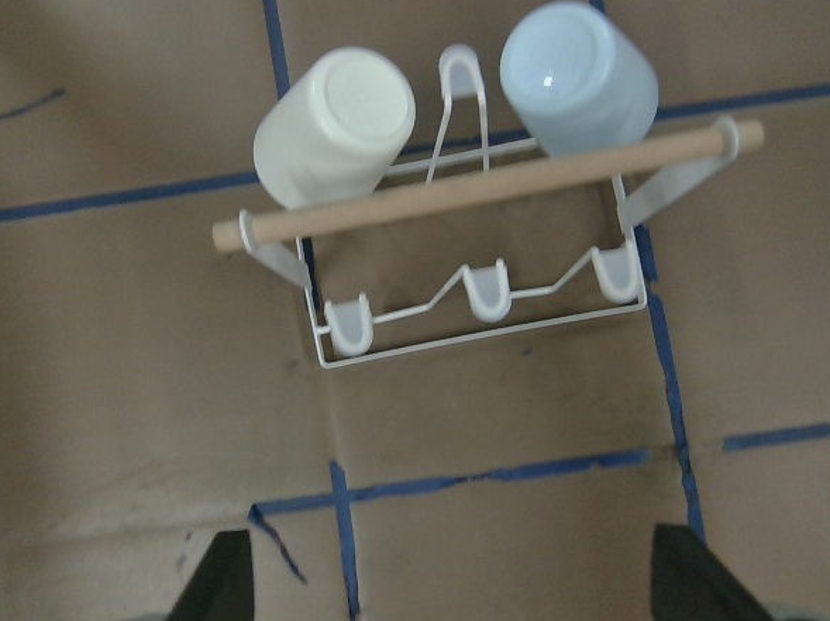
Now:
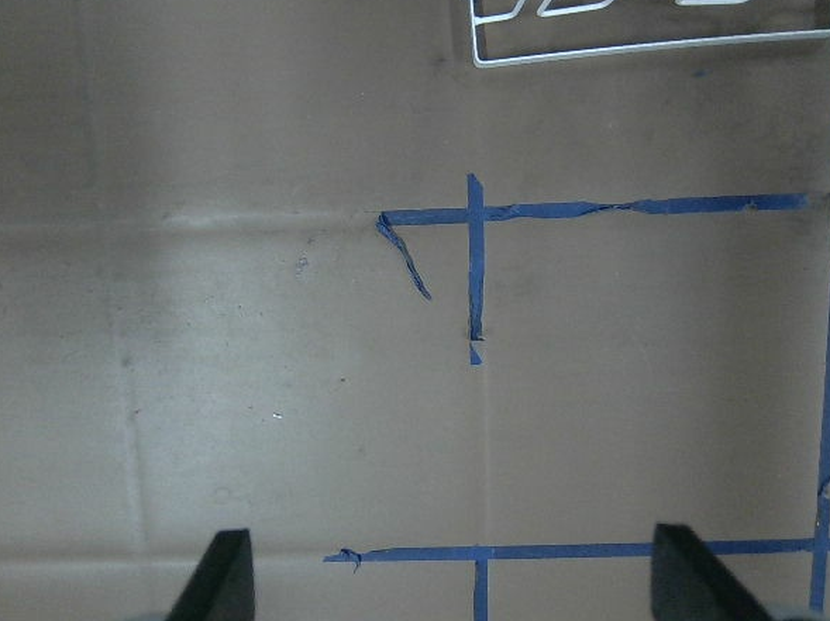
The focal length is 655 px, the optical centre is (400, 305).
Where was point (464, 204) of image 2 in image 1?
[328, 490]
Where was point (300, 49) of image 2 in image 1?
[168, 365]
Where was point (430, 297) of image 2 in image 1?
[306, 582]
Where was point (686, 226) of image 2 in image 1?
[539, 490]
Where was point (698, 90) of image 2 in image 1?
[528, 366]
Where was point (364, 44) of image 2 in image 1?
[224, 355]
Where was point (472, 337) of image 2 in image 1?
[351, 616]
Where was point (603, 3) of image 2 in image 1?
[428, 305]
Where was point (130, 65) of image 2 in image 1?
[17, 392]
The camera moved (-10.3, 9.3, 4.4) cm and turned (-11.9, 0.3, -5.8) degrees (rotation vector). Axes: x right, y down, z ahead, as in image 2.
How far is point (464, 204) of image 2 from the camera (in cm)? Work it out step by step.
Same point in image 1: (328, 490)
Lens distortion: small
Corrected for the turn = (328, 490) rotated by (11.9, -0.3, 5.8) degrees = (316, 342)
Shift in x = 316 − 464 = -148 px
Pixels from centre = 316 − 400 = -84 px
Depth = (focal length × move right − pixels from centre × move ahead) / shift = (655 × (-10.3) − (-84) × 4.4) / (-148) = (-6746.5 − (-369.6)) / (-148) = -6376.9 / (-148) = 43.1 cm
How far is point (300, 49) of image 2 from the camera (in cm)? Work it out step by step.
Same point in image 1: (168, 365)
Lens distortion: small
Corrected for the turn = (168, 365) rotated by (11.9, -0.3, 5.8) degrees = (165, 204)
Shift in y = 204 − 49 = 155 px
Pixels from centre = 204 − 305 = -101 px
Depth = (focal length × move down − pixels from centre × move ahead) / shift = (655 × 9.3 − (-101) × 4.4) / 155 = (6091.5 − (-444.4)) / 155 = 6535.9 / 155 = 42.2 cm
